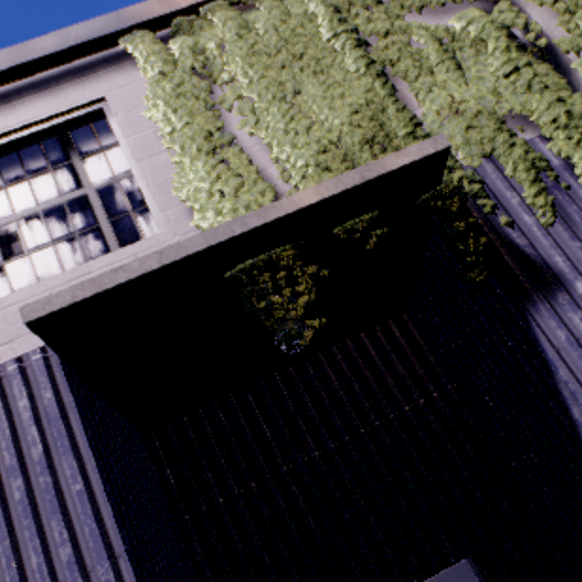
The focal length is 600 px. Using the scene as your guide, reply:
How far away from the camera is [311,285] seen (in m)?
4.16

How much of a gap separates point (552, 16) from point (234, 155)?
9.65 feet

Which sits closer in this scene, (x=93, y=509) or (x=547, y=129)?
(x=93, y=509)

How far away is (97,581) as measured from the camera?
3.42 m

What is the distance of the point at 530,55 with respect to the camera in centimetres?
510

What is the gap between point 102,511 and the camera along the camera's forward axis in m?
3.62

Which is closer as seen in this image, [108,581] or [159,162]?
[108,581]

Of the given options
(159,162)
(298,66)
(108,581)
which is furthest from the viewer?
(298,66)

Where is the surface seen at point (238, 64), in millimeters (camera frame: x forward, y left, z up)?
(5277, 426, 1871)

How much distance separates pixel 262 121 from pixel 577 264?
2640 mm

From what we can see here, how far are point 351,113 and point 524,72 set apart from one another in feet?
4.81

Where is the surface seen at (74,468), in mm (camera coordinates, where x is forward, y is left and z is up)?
(3762, 1349, -1119)

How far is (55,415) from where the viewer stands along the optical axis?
3939 millimetres

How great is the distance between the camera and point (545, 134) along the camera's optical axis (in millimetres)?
4758

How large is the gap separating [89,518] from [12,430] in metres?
0.81

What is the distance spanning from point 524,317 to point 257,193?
83.4 inches

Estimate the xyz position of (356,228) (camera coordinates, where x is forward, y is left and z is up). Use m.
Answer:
(4.38, -0.49, 0.43)

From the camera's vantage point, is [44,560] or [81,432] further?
[81,432]

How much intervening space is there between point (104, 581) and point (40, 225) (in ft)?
9.06

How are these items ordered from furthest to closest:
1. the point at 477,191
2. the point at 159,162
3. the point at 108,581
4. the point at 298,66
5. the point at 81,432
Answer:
1. the point at 298,66
2. the point at 159,162
3. the point at 477,191
4. the point at 81,432
5. the point at 108,581

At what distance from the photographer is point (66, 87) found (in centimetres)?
536

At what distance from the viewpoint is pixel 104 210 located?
4.91 metres

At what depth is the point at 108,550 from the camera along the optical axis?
3502 millimetres
